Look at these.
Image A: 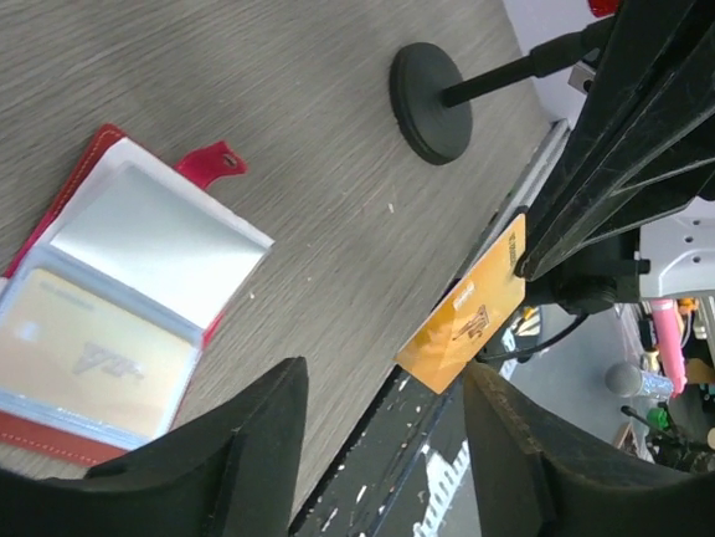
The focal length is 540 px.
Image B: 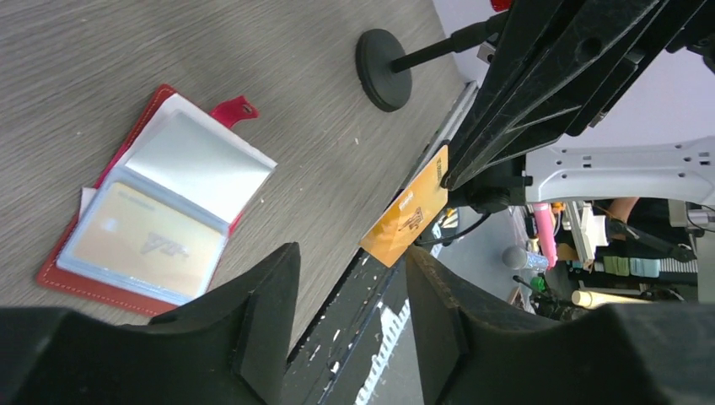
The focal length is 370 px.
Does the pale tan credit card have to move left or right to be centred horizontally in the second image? Right
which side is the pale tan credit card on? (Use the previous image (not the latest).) Left
